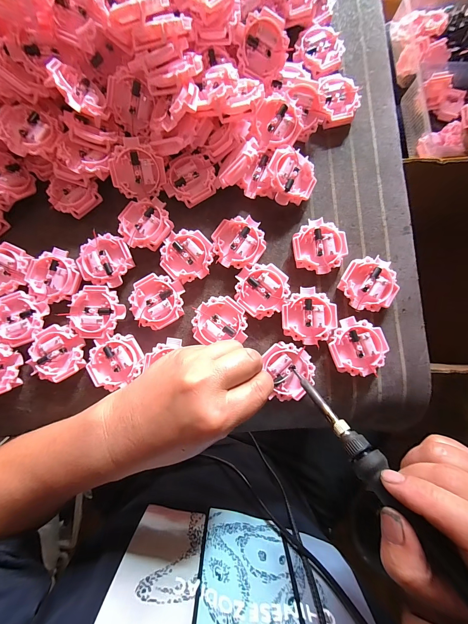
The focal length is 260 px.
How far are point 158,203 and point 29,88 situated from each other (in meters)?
0.149

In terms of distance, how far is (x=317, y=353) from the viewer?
0.258 m

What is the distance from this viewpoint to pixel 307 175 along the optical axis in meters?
0.266

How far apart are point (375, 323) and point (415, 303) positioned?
0.047m

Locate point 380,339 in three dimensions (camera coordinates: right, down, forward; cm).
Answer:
(14.0, 2.7, 24.5)

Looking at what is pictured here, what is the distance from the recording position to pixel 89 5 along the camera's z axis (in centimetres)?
21.8

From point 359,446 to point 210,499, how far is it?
21.1cm

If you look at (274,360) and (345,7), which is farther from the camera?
(345,7)

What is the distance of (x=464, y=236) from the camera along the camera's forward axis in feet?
2.097

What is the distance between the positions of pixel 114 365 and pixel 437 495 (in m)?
0.255

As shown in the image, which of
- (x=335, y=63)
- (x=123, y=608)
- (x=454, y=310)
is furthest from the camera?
(x=454, y=310)

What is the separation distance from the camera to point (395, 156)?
0.280 m

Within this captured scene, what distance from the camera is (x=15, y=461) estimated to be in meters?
0.204

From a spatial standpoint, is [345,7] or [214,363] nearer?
[214,363]

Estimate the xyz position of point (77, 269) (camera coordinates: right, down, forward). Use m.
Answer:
(-0.160, -0.043, 0.261)

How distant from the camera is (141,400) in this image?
7.14 inches

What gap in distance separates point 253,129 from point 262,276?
15.3 cm

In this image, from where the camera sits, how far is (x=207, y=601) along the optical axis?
0.193 metres

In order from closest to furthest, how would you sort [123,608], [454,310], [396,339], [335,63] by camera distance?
[123,608] → [396,339] → [335,63] → [454,310]

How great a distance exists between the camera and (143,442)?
0.171 meters

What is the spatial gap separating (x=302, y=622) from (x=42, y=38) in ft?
1.729

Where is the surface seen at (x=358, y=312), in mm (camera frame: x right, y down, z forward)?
(124, 1, 256)

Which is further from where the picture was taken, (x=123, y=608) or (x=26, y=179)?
(x=26, y=179)
